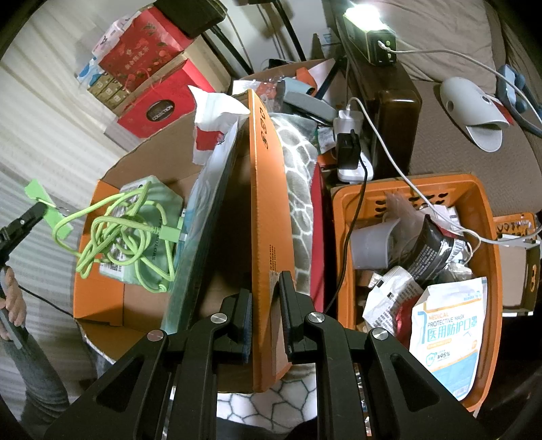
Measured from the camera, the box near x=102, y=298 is 237 millimetres away.
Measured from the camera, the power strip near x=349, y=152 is 341 millimetres away.
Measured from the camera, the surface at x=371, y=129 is 331 millimetres away.
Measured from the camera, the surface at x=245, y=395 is 160 millimetres away.
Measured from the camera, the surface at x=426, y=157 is 327 millimetres away.
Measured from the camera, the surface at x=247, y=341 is 72 millimetres away.
